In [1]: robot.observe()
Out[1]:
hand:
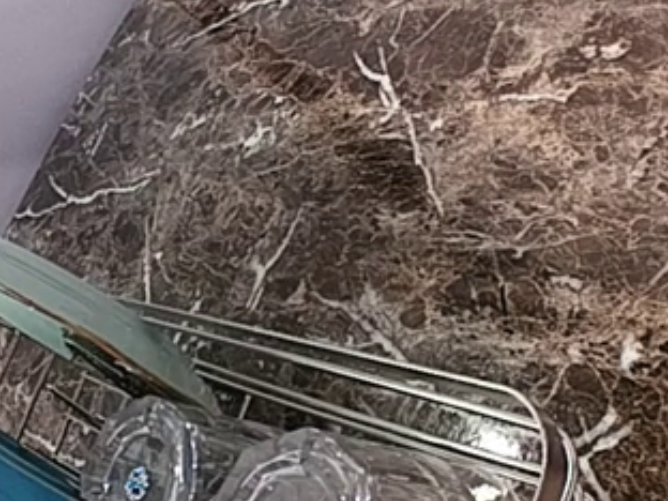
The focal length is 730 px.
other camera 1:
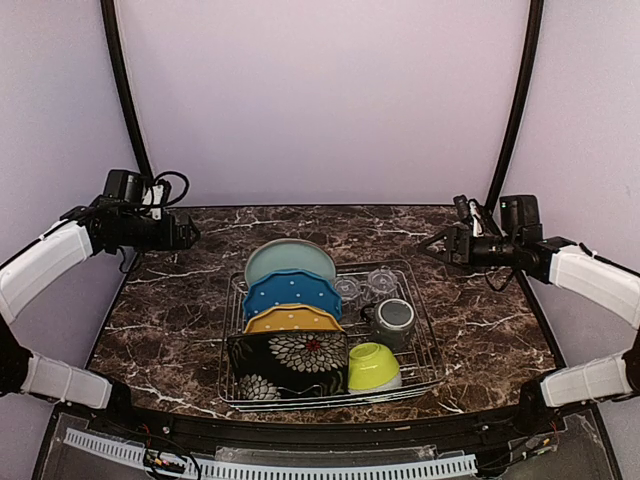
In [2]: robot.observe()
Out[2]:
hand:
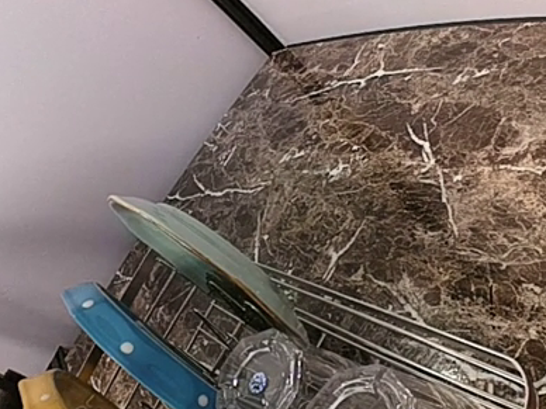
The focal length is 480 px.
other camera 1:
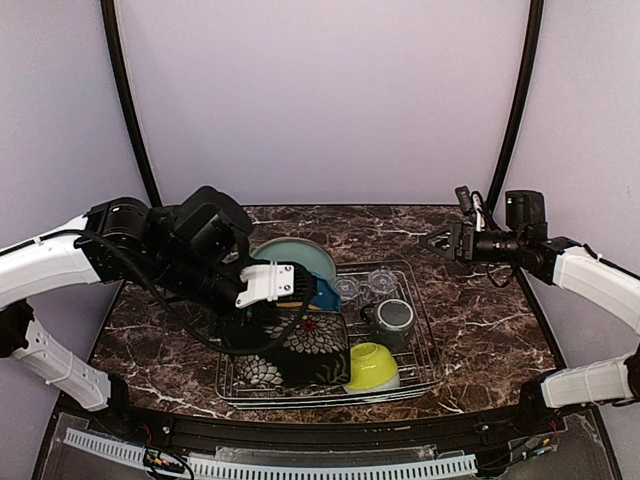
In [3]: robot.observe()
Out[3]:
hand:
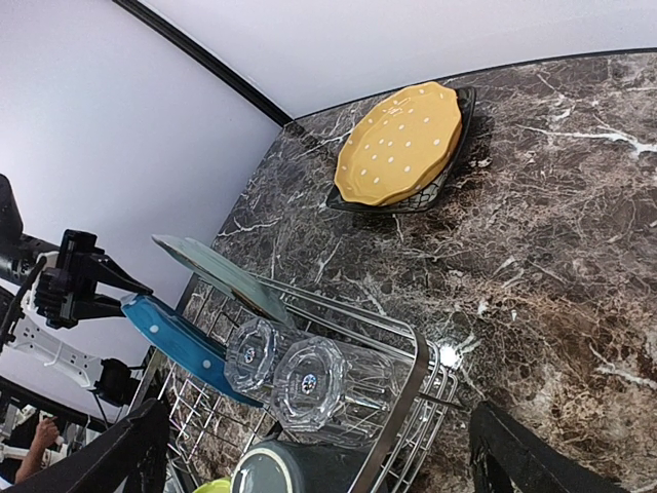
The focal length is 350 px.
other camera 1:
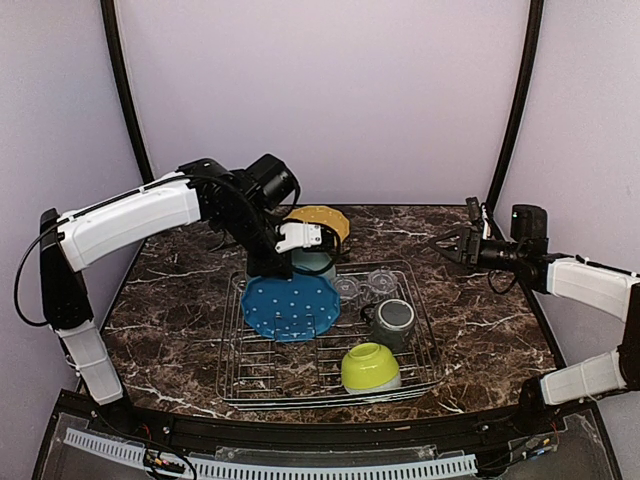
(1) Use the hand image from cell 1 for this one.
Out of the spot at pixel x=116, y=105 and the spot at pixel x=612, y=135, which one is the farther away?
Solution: spot at pixel x=116, y=105
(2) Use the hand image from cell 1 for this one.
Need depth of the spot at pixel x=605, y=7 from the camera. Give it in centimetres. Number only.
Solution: 37.1
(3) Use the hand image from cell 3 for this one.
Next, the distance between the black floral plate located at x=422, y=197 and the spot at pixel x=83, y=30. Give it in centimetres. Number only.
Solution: 89.5
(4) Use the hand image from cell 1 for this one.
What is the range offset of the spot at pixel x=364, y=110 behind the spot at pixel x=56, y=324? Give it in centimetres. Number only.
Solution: 17.5
